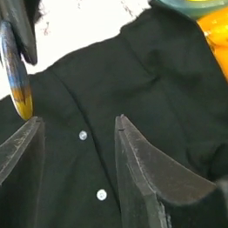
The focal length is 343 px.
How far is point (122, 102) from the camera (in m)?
0.478
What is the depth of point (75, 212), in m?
0.430
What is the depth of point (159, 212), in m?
0.053
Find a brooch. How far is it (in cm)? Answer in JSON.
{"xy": [17, 77], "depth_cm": 13.1}
